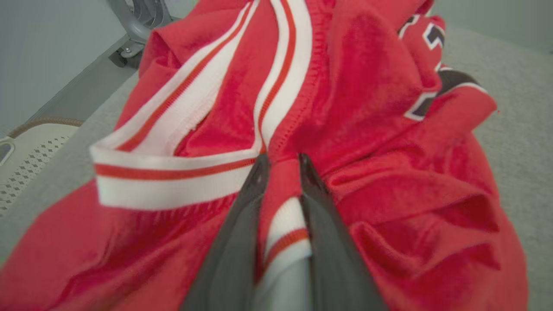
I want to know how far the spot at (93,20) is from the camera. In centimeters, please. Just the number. 52.5
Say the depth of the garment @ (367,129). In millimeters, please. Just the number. 105
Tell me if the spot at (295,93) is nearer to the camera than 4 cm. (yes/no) no
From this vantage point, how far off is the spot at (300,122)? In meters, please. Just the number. 0.104
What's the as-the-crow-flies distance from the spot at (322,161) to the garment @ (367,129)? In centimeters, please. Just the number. 2.7
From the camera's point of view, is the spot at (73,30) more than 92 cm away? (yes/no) no
